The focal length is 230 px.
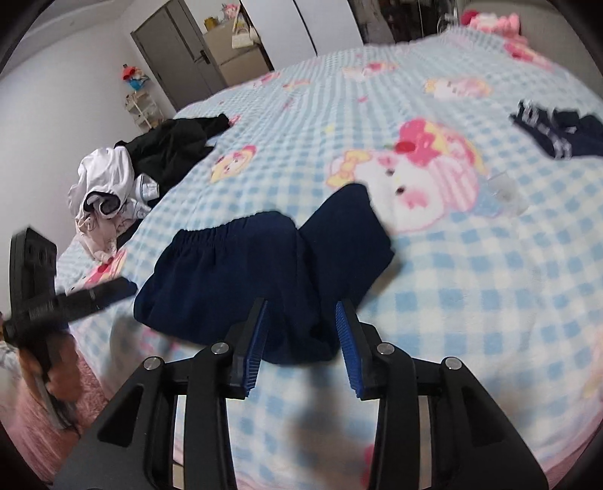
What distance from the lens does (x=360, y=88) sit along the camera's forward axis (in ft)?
1.532

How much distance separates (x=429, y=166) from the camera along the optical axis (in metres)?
0.216

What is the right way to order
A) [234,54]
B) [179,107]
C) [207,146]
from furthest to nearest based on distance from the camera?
[179,107], [234,54], [207,146]

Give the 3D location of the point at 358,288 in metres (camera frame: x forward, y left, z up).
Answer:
(0.137, -0.036, -0.026)

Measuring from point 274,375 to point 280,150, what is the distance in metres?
0.329

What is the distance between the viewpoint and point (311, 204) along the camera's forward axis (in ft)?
0.856

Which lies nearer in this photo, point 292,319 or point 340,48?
point 292,319

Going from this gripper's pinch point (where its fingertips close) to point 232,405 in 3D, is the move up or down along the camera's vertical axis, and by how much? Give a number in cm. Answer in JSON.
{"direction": "down", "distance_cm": 8.6}

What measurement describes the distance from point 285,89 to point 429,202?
2.506ft

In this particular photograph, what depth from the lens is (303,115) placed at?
1.484 feet

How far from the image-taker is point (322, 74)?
2.238ft

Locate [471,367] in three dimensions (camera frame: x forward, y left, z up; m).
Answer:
(0.093, -0.100, -0.071)

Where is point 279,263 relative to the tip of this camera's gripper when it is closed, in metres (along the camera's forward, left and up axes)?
(0.021, 0.015, 0.025)

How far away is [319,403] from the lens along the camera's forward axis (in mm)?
118

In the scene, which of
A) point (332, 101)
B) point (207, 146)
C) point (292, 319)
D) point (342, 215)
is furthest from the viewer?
point (207, 146)

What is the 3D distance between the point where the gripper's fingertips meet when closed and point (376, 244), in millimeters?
61

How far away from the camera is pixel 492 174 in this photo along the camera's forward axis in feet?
0.585

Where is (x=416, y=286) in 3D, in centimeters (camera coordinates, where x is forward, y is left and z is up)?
(13.7, -7.7, -2.7)

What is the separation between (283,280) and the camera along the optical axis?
0.468 ft

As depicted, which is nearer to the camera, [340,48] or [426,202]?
[426,202]

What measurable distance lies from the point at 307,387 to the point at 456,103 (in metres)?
0.476

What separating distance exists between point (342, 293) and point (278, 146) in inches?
12.48

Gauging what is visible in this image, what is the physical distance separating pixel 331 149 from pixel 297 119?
198 mm

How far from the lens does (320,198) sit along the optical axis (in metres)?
0.261

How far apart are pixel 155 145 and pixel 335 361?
563 millimetres

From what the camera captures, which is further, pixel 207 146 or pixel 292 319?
pixel 207 146

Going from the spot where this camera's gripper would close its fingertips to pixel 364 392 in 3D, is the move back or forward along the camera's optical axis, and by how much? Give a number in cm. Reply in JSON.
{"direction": "back", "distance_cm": 6.8}
